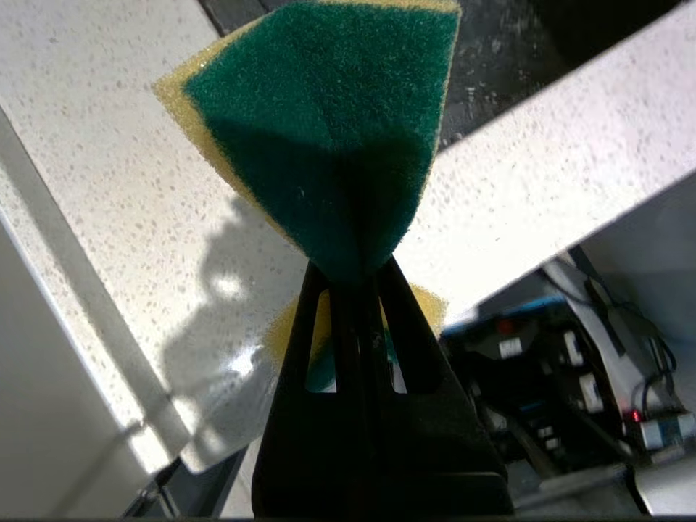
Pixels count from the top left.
[request] How far off is the spot at pixel (17, 211) from whoever took this picture in inches? Round it.
[reply] Roughly 10 inches.
[request] Give the depth of the spot at pixel (241, 312) relative to the camera. [inches] Round it.
[reply] Roughly 12 inches.
[request] Estimate the real-world distance between the spot at pixel (595, 86) and the spot at pixel (164, 371). [inches] Round it.
[reply] Roughly 14 inches.
[request] How far off is the spot at pixel (17, 211) from the spot at pixel (158, 131) in inches? Round it.
[reply] Roughly 4 inches.
[request] Depth reading at the spot at pixel (164, 371) in inches? Round it.
[reply] Roughly 12 inches.
[request] how far is it the spot at pixel (82, 486) to the spot at pixel (241, 312)
[inches] Round it.
[reply] Roughly 5 inches.
[request] I need to know which of the spot at pixel (82, 486) and the spot at pixel (595, 86) is farther from the camera.
[reply] The spot at pixel (595, 86).
[request] Camera distance of the spot at pixel (158, 131) in inches? Round it.
[reply] Roughly 12 inches.
